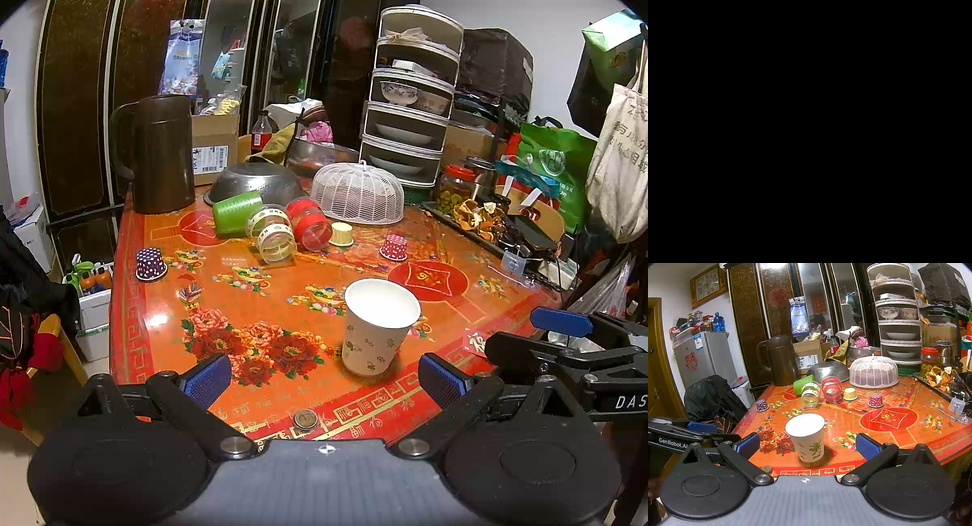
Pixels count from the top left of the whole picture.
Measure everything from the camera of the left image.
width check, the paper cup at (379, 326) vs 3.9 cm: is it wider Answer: yes
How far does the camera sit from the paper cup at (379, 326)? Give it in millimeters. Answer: 246 mm
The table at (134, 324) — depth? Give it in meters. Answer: 0.312 m
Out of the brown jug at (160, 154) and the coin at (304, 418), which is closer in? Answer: the coin
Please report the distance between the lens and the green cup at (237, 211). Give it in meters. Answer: 0.485 m
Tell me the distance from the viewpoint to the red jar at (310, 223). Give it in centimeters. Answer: 47.2 cm
